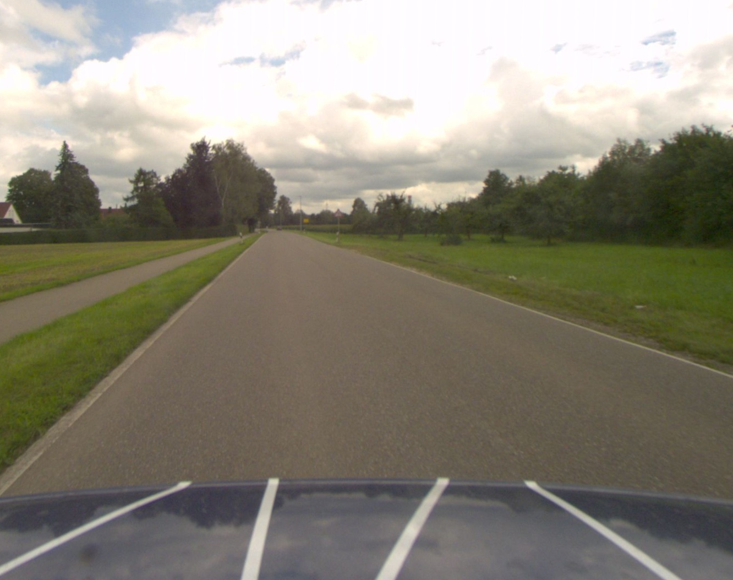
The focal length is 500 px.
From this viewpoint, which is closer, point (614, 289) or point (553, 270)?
point (614, 289)

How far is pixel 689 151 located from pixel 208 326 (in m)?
56.0

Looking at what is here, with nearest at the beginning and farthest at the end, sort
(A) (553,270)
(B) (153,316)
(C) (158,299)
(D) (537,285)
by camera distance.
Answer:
(B) (153,316) < (C) (158,299) < (D) (537,285) < (A) (553,270)

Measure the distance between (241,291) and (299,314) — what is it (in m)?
3.38

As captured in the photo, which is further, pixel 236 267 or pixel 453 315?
pixel 236 267

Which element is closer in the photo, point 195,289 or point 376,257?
point 195,289

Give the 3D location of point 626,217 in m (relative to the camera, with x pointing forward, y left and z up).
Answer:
(63.97, -28.90, 8.81)

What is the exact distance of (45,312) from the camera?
11.1 meters

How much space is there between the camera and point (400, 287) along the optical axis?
13637mm

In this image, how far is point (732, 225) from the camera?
4219 centimetres

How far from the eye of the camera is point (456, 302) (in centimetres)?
1141

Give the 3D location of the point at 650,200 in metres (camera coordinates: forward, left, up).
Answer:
(53.59, -26.41, 9.03)

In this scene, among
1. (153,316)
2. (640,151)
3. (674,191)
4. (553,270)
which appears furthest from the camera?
(640,151)

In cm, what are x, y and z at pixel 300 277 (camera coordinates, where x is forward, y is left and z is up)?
(1548, 220, 41)

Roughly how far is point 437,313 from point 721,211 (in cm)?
4029

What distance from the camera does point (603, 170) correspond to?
62.6 meters

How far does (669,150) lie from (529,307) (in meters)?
49.1

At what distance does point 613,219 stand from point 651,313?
56.7m

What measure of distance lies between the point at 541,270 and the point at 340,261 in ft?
27.4

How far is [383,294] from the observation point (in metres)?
12.2

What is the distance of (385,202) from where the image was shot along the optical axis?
68146 mm

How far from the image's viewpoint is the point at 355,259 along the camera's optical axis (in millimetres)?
23587

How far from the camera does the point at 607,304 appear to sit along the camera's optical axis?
452 inches
